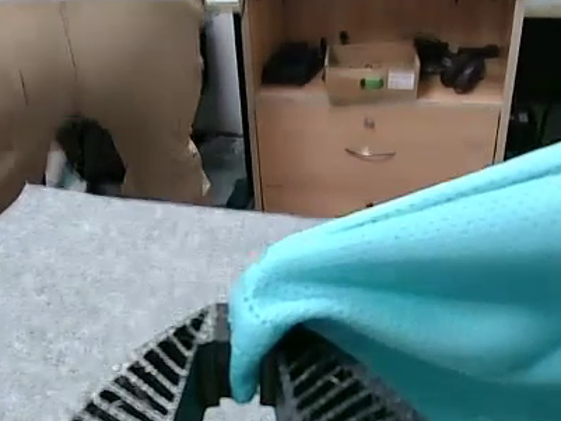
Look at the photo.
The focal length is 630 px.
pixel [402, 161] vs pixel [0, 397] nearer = pixel [0, 397]
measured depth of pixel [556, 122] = 57.0 inches
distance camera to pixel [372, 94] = 46.0 inches
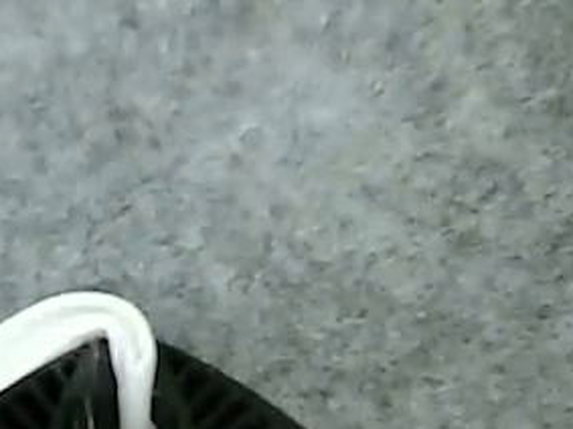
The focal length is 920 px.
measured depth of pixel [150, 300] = 4.7 inches
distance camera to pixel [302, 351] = 5.0 inches
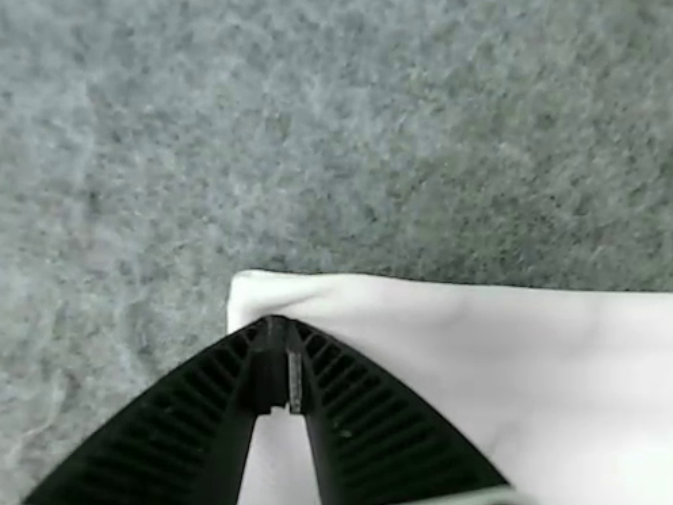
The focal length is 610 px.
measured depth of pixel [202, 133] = 4.1 inches
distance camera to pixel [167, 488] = 3.2 inches
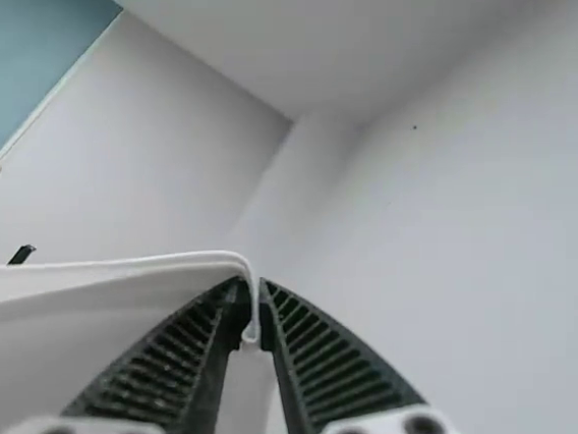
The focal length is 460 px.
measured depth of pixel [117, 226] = 76.4 inches
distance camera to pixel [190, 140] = 83.6 inches
